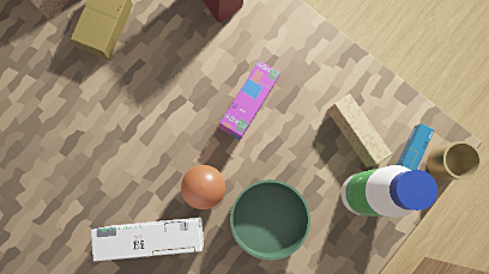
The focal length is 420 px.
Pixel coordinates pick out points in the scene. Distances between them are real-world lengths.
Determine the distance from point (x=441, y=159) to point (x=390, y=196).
4.4 inches

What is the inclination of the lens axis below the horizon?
80°

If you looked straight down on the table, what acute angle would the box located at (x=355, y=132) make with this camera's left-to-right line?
56°

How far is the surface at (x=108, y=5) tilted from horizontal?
0°

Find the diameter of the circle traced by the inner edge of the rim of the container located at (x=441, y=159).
1.2 inches

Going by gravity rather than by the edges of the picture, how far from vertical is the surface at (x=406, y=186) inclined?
90°

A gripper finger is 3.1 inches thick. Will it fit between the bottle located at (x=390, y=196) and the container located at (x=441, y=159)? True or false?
false

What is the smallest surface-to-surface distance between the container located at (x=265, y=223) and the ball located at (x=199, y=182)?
0.5 inches

